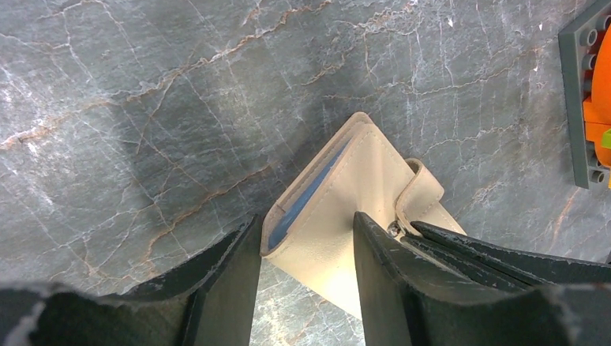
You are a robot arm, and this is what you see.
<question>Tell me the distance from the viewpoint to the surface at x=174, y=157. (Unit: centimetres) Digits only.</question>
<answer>13.0</answer>
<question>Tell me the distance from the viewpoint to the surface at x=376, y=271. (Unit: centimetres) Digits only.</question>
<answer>9.4</answer>
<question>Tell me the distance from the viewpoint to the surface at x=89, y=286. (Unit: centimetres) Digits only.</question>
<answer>12.9</answer>
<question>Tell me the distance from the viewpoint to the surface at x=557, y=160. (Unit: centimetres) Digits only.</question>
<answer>24.4</answer>
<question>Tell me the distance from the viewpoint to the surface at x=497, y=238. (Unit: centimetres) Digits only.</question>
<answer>23.8</answer>
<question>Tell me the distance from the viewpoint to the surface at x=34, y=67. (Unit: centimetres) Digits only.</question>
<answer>10.6</answer>
